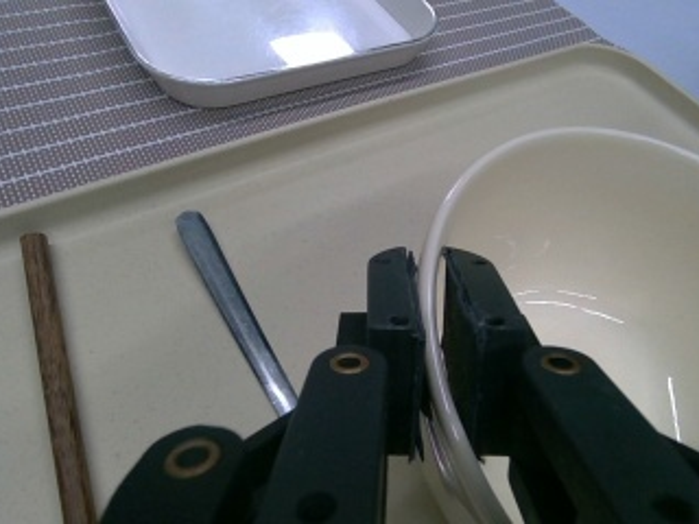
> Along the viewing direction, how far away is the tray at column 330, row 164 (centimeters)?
19.7 cm
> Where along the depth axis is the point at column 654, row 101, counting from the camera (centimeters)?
25.8 cm
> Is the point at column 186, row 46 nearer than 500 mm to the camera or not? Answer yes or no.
yes
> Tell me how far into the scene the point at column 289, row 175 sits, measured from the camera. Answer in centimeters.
19.1 cm
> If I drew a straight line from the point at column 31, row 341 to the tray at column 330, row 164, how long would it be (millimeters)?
119 mm
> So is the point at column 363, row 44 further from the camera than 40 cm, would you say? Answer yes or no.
no
